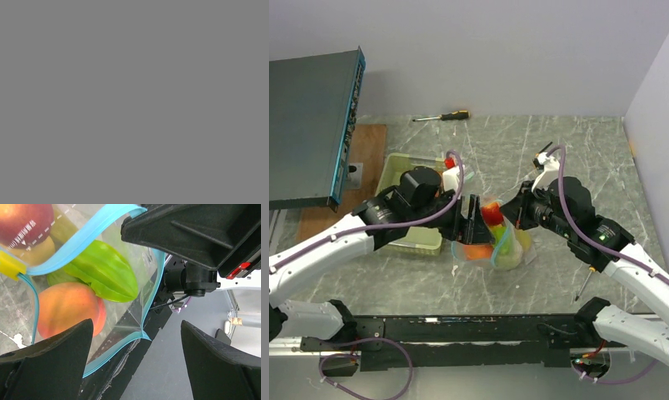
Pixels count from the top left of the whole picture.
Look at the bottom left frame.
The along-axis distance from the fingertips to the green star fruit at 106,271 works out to 7 cm.
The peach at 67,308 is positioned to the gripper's left.
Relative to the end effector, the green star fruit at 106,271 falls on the left.
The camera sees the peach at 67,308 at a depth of 18 cm.
